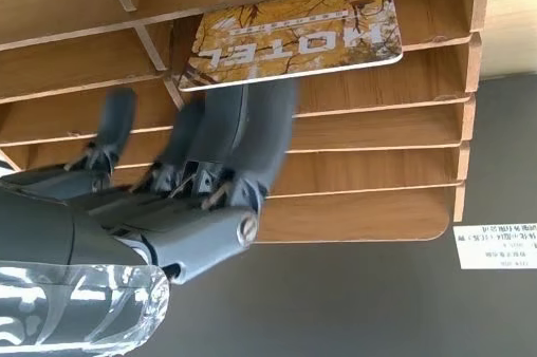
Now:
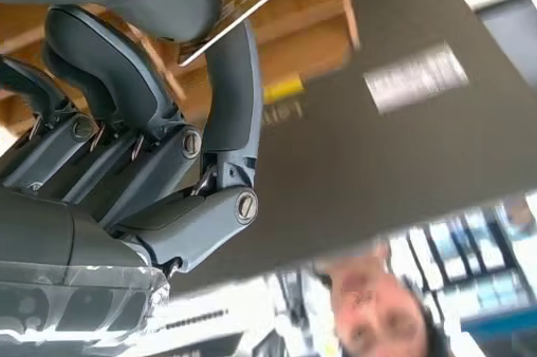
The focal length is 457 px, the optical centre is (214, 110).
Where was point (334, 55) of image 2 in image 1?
[430, 230]
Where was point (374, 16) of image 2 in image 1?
[481, 153]
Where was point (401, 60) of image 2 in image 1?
[502, 219]
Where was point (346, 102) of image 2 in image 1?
[424, 249]
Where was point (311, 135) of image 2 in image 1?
[375, 274]
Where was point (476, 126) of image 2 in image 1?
out of view
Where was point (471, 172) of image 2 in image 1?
out of view
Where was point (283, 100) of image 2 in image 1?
hidden
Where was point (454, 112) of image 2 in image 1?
out of view
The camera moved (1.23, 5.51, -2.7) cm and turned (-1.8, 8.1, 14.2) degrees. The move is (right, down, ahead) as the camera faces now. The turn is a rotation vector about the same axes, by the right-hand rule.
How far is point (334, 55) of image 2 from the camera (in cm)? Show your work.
Match in image 1: (430, 230)
Lens distortion: small
Corrected for the turn = (430, 230) rotated by (1.8, -8.1, -14.2) degrees = (374, 163)
Disparity in y = 163 - 55 = 108 px
Pixels from centre = 163 - 110 = 53 px
Depth = (focal length * move down - pixels from centre * move ahead) / disparity = (457 * 5.51 - 53 * (-2.7)) / 108 = (2518.07 - (-143.1)) / 108 = 2661.17 / 108 = 24.6 cm
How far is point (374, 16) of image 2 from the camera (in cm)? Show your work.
Match in image 1: (481, 153)
Lens distortion: small
Corrected for the turn = (481, 153) rotated by (1.8, -8.1, -14.2) degrees = (401, 82)
Disparity in y = 82 - 16 = 66 px
Pixels from centre = 82 - 110 = -28 px
Depth = (focal length * move down - pixels from centre * move ahead) / disparity = (457 * 5.51 - (-28) * (-2.7)) / 66 = (2518.07 - 75.6) / 66 = 2442.47 / 66 = 37.0 cm
